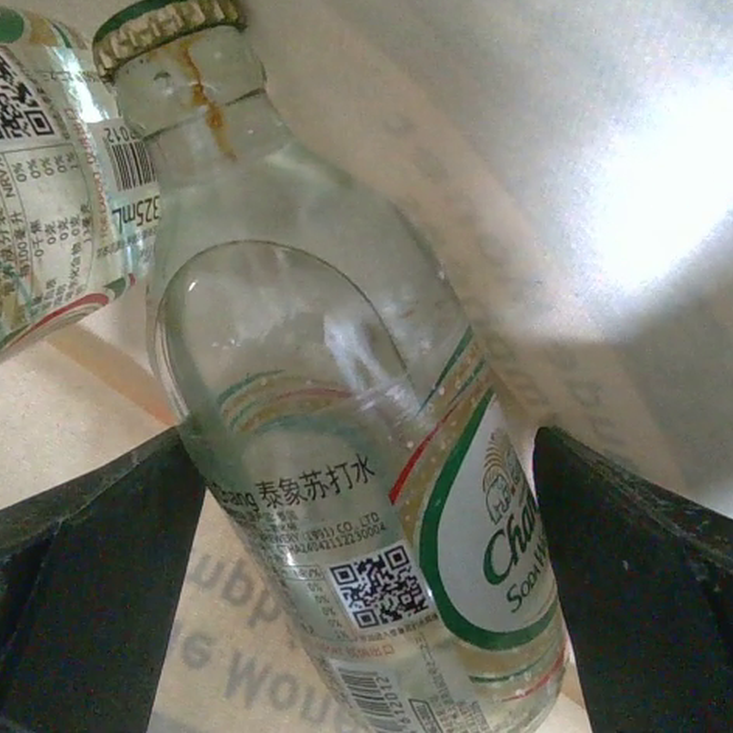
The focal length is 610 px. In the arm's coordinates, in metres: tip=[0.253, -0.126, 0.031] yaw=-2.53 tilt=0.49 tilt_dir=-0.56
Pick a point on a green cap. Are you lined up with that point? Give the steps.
Green cap: at (170, 14)
Where the gripper would land: (382, 441)
Offset right in the picture ≈ -0.030 m
Offset up in the picture ≈ 0.091 m
Picture right, in the arm's axes = (cos(yaw), sin(yaw)) = (cos(-2.53), sin(-2.53)) = (-0.819, -0.574)
Picture up, in the arm's axes = (-sin(yaw), cos(yaw)) = (0.574, -0.819)
Move = offset right × picture right + offset up × picture up = -0.030 × (-0.819, -0.574) + 0.091 × (0.574, -0.819) = (0.077, -0.057) m
Goal = tip + move = (0.253, -0.126) + (0.077, -0.057) = (0.330, -0.183) m
Length of the move = √(0.077² + (-0.057)²) = 0.096 m
Lined up (within 0.02 m)? 0.096 ≥ 0.02, so no
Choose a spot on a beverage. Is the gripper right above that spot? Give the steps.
Beverage: at (319, 359)
Where the gripper would land: (382, 441)
Offset right in the picture ≈ -0.004 m
Offset up in the picture ≈ 0.037 m
Picture right, in the arm's axes = (cos(yaw), sin(yaw)) = (cos(-2.53), sin(-2.53)) = (-0.819, -0.574)
Picture up, in the arm's axes = (-sin(yaw), cos(yaw)) = (0.574, -0.819)
Move = offset right × picture right + offset up × picture up = -0.004 × (-0.819, -0.574) + 0.037 × (0.574, -0.819) = (0.025, -0.028) m
Goal = tip + move = (0.253, -0.126) + (0.025, -0.028) = (0.278, -0.154) m
Length of the move = √(0.025² + (-0.028)²) = 0.038 m
Lined up (within 0.02 m)? 0.038 ≥ 0.02, so no
